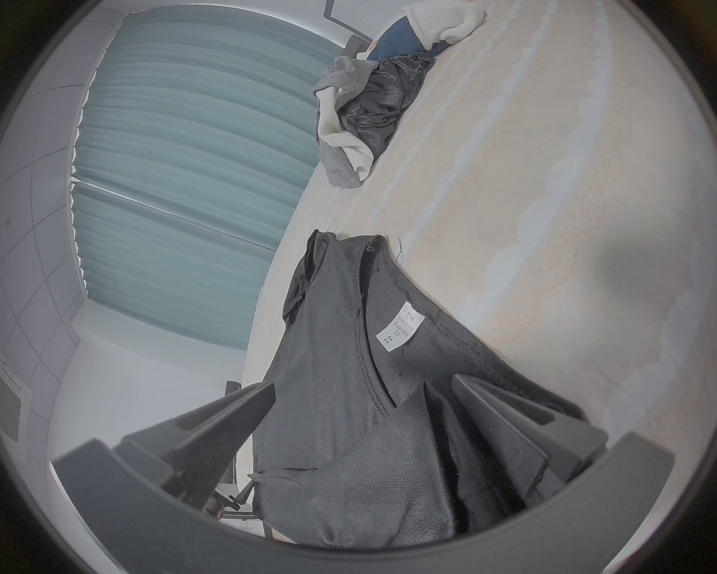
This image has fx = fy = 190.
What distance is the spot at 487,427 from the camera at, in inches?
The spot at 487,427 sits about 2.2 in away.
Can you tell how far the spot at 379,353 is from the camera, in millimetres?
That's 137 mm.
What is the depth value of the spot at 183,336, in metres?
Estimated at 1.899 m.
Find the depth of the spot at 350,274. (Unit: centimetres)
That's 19.5 cm.
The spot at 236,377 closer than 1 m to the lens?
no
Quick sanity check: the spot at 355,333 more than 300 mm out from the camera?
no
